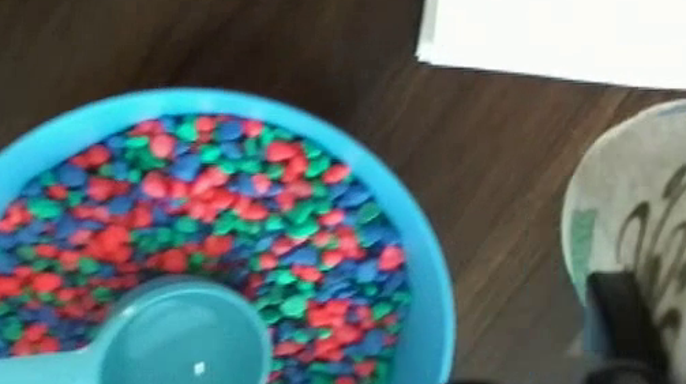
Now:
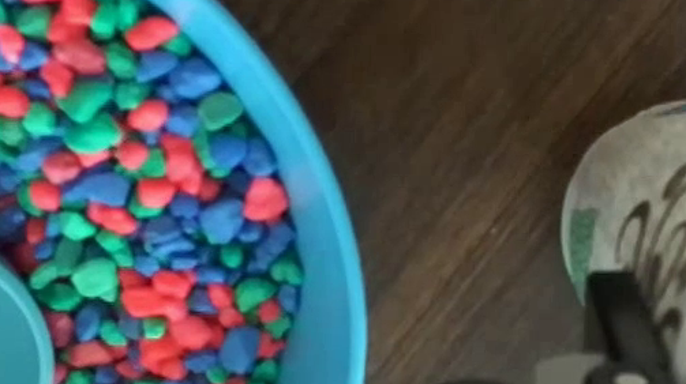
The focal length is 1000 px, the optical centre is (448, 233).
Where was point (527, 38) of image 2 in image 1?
[526, 145]
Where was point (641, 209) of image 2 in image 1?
moved
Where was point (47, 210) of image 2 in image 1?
[267, 268]
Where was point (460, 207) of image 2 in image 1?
[488, 247]
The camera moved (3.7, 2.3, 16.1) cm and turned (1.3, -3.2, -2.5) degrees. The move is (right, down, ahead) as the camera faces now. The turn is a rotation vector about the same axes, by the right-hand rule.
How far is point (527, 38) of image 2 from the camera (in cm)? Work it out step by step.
Match in image 1: (526, 145)
Lens distortion: small
Without the rotation = (526, 145) rotated by (-1.3, 3.2, 2.5) degrees = (586, 172)
Shift in y = 172 − 38 = 134 px
Pixels from centre = 172 − 233 = -61 px
Depth = (focal length × move down − pixels from centre × move ahead) ÷ shift = (1000 × 2.3 − (-61) × 16.1) ÷ 134 = (2300 − (-982.1)) ÷ 134 = 3282.1 ÷ 134 = 24.5 cm
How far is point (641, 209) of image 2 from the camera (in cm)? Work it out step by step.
Match in image 1: it moved, so can't triangulate
Depth ≈ 17.9 cm
